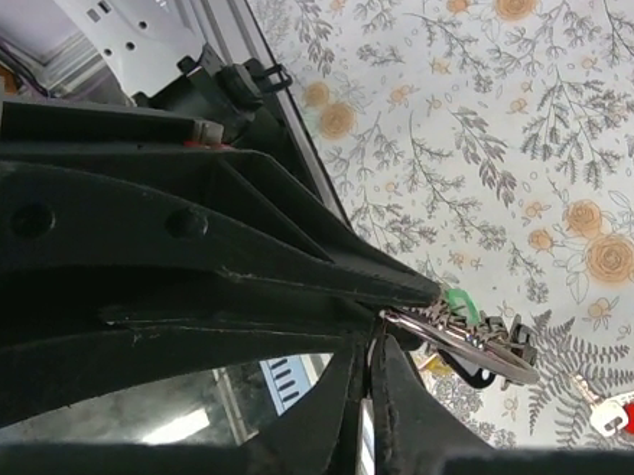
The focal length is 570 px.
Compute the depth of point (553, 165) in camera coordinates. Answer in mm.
~466 millimetres
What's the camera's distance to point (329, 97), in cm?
~58.4 centimetres
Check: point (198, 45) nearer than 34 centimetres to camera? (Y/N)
N
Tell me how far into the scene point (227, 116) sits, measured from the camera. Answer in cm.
~47.6 centimetres
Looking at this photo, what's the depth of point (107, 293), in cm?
~14.9 centimetres
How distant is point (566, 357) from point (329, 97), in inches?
~13.3 inches
